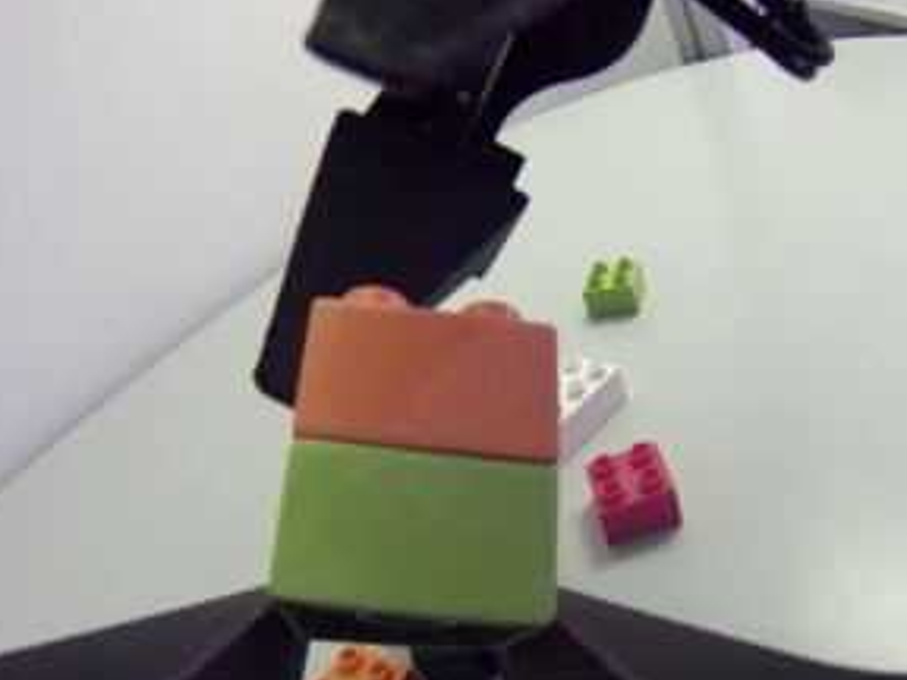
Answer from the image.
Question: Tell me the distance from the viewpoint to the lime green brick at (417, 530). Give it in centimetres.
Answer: about 8.3 centimetres

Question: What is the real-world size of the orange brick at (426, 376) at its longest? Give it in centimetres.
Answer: about 3.2 centimetres

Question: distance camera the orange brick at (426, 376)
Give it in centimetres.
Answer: about 8.9 centimetres

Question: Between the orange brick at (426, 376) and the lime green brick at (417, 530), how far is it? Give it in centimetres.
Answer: about 1.9 centimetres

